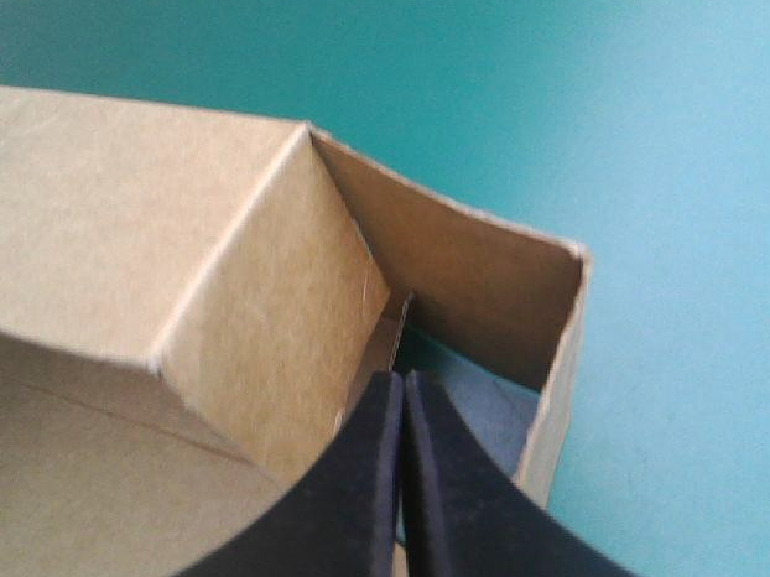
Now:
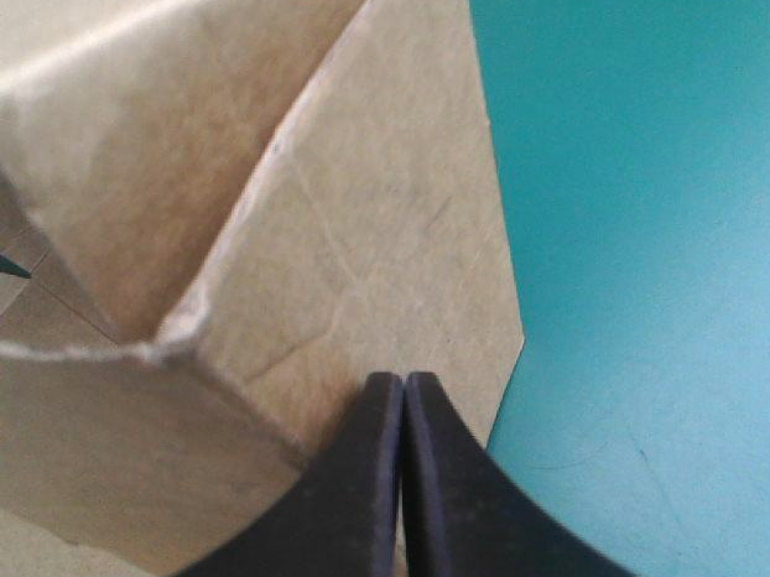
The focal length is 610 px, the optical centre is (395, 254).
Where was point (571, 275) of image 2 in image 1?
hidden
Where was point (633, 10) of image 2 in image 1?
[445, 70]
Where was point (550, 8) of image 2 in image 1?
[385, 73]
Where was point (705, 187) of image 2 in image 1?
[515, 203]
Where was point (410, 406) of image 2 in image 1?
on the gripper
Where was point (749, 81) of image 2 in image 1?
[531, 119]
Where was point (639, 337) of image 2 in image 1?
hidden
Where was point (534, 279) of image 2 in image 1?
hidden
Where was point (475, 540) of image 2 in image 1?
on the gripper
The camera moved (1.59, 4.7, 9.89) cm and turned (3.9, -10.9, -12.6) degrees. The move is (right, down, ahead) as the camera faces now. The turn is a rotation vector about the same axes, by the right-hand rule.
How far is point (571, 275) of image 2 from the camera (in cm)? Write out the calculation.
In image 1: hidden, so can't triangulate
Depth by eye: about 26.2 cm
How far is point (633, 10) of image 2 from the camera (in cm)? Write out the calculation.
In image 1: (445, 70)
Lens distortion: small
Corrected for the turn = (445, 70) rotated by (-3.9, 10.9, 12.6) degrees = (598, 136)
Shift in y = 136 - 10 = 126 px
Pixels from centre = 136 - 254 = -118 px
Depth = (focal length * move down - pixels from centre * move ahead) / shift = (610 * 4.7 - (-118) * 9.89) / 126 = (2867 - (-1167.02)) / 126 = 4034.02 / 126 = 32.0 cm
